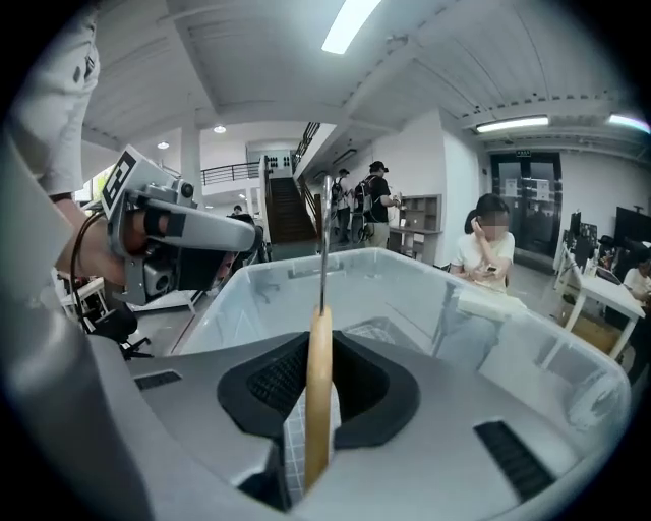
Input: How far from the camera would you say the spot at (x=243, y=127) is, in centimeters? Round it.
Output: 452
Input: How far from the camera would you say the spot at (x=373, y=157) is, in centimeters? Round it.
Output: 331
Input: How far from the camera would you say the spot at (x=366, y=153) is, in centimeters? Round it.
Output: 352
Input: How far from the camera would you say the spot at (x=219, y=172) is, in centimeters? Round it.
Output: 595
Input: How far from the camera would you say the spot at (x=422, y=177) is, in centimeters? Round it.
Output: 229
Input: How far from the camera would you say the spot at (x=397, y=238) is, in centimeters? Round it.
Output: 297
